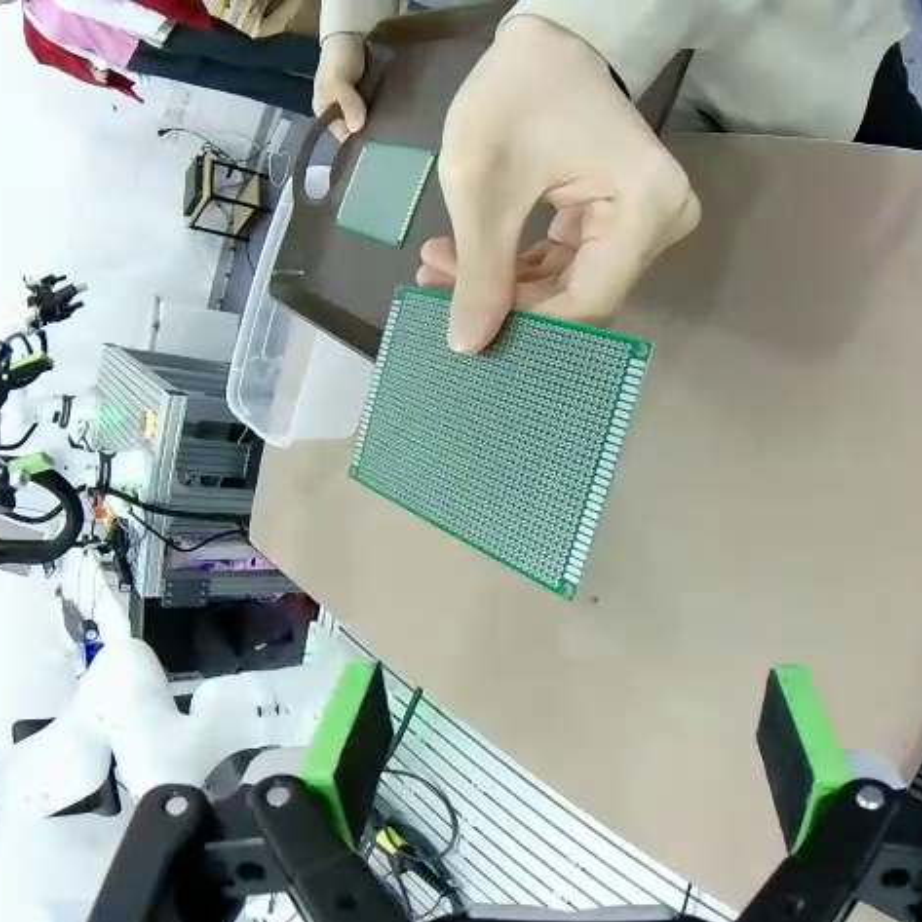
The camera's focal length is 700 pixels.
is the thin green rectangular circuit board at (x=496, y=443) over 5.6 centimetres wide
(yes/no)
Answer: yes
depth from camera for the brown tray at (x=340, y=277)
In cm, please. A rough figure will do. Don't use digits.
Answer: fifty-five centimetres
